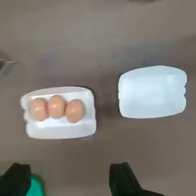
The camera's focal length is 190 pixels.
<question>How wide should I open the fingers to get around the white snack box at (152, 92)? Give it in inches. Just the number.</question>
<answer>6.1</answer>
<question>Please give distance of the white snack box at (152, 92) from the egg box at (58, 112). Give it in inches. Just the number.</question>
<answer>8.9</answer>
